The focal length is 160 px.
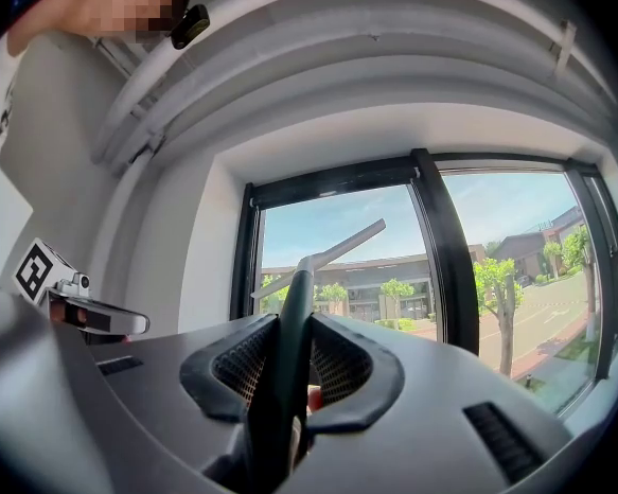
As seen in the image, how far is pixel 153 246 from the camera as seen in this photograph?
568 millimetres

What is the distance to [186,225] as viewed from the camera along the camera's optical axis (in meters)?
0.52

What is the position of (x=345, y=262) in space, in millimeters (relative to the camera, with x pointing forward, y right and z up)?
(713, 162, -70)

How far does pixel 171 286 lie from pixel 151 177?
0.95 m

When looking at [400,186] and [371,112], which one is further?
[400,186]

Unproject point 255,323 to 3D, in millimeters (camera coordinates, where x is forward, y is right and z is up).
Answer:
(87, -31, -46)

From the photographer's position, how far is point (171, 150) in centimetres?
72.6

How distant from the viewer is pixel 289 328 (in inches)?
3.85

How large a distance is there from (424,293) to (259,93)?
1149 millimetres

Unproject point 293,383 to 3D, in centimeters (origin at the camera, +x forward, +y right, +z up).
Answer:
(6.8, -0.7, -6.9)

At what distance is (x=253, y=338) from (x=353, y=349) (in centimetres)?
5.0

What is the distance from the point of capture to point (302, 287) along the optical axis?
125mm

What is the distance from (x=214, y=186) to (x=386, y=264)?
82.9cm

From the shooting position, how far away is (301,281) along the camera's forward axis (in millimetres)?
132

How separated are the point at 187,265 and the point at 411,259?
875mm

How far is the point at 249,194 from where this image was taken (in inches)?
32.29

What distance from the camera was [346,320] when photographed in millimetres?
94

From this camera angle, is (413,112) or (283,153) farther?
(283,153)

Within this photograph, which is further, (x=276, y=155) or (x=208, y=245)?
(x=276, y=155)

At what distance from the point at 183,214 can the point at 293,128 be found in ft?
1.88

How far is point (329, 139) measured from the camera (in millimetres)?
594
